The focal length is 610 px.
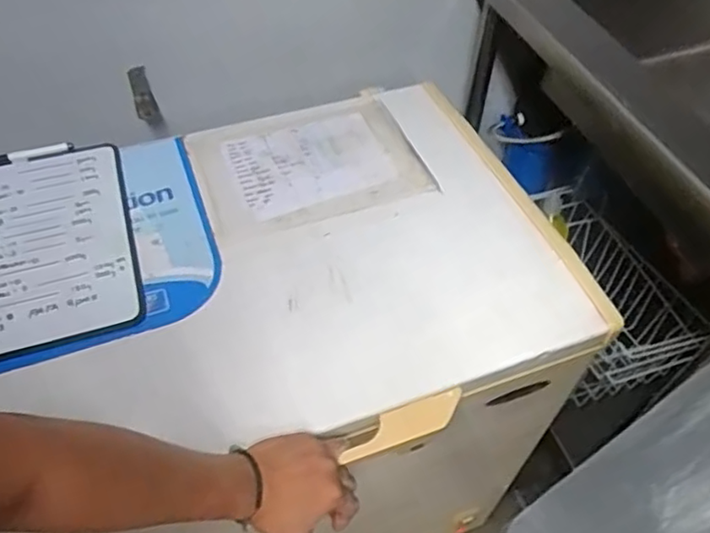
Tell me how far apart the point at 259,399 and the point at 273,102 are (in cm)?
78.4

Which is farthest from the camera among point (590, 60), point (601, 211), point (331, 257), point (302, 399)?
point (601, 211)

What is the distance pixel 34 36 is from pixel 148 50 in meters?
0.17

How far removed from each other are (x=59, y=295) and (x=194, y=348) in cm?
17.0

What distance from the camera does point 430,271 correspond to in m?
0.72

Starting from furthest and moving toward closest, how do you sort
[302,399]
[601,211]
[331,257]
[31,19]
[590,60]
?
1. [601,211]
2. [590,60]
3. [31,19]
4. [331,257]
5. [302,399]

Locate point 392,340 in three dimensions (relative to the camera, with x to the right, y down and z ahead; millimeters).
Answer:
(39, 79, 664)

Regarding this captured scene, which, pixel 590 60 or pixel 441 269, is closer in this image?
pixel 441 269

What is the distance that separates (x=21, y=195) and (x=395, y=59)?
811 mm

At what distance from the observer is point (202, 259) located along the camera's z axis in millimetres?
716

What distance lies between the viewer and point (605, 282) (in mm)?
1341

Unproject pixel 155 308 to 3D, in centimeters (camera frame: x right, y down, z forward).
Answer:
(-21.9, 4.6, 66.6)

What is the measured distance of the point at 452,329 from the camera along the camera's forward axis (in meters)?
0.68

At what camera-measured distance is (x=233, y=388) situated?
2.068ft

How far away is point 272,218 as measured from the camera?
2.555 feet

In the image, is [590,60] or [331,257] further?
[590,60]

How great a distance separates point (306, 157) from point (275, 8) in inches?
12.96

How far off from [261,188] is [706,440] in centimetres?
57.3

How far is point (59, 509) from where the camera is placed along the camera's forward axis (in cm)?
36.5

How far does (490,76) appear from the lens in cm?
114.8

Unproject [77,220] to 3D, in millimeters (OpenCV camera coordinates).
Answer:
(-350, -58, 752)

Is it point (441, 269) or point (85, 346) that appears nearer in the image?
point (85, 346)

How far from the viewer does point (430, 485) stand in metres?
0.94
